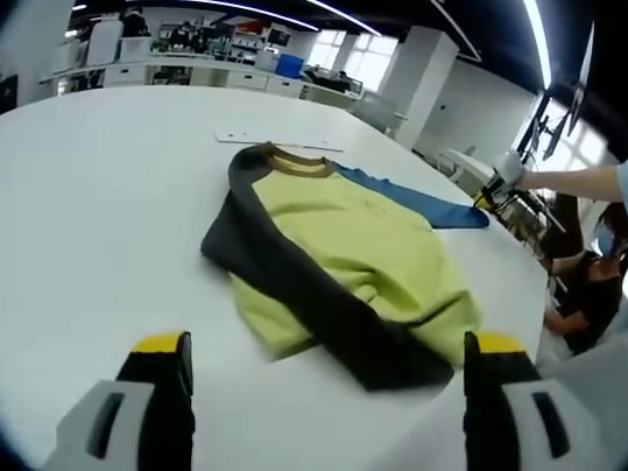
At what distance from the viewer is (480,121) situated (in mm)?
3571

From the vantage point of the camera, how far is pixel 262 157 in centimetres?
34.5

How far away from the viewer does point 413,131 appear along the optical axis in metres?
3.980

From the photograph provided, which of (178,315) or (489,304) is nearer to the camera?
(178,315)

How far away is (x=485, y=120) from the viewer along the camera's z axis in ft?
11.475

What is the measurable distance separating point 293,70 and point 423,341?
2.701 m

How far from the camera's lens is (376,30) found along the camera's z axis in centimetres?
417.8

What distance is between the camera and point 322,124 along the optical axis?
2.313ft

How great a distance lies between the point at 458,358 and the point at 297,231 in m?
0.208

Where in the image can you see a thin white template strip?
[279,141]

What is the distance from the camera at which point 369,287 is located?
0.678 ft

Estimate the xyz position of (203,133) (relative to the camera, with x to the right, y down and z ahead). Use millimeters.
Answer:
(-209, -188, 398)

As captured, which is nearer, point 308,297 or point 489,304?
point 308,297

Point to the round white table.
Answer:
(70, 227)

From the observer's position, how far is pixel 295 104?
2.833 feet

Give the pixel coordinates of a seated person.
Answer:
(584, 295)

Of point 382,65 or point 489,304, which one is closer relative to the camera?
point 489,304

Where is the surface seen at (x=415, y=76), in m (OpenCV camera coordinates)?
(1.716, -2.739, 3.314)

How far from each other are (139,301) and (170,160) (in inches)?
9.10

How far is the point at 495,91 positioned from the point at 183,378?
5.491 metres

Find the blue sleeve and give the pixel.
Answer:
[427,206]
